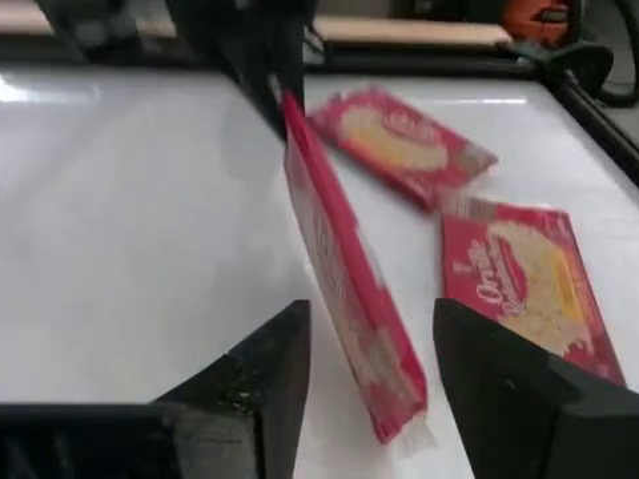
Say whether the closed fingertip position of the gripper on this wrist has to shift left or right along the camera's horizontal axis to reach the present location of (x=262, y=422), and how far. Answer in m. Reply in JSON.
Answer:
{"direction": "left", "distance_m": 0.021}

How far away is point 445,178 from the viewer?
355 mm

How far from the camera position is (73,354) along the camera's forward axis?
24.6cm

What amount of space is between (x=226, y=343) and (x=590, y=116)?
441mm

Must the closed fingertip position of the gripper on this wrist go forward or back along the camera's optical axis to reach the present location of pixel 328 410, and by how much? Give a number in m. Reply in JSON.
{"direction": "forward", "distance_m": 0.125}

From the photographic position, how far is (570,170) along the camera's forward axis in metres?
0.402

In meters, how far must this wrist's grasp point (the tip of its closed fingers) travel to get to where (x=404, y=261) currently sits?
0.208

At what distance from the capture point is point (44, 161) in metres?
0.359

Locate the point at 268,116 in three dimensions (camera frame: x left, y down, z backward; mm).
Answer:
(26, -62, -219)

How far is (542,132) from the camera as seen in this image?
0.446m

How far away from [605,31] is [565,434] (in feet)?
11.830

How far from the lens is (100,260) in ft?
0.964

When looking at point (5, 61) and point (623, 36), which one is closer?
point (5, 61)

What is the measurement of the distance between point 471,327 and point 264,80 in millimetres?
172

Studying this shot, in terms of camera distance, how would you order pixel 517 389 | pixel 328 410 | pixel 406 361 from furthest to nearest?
pixel 328 410, pixel 406 361, pixel 517 389

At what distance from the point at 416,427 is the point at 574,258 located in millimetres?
176

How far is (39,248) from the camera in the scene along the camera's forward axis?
11.67 inches

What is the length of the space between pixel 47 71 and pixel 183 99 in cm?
15.5

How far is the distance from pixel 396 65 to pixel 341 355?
0.374 m

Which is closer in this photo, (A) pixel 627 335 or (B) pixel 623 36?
(A) pixel 627 335

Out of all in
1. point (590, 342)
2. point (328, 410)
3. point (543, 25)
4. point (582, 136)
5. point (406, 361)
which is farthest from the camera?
point (543, 25)

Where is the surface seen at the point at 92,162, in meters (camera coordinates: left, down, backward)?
(0.190, -0.064, -0.362)

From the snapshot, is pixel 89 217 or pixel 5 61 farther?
pixel 5 61

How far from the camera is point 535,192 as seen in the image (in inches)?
14.82

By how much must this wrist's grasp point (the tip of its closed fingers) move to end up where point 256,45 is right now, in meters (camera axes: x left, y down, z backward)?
(0.044, -0.115, -0.104)

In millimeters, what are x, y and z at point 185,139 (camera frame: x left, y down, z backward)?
(122, -92, -395)

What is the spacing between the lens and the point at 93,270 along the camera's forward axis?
11.31 inches
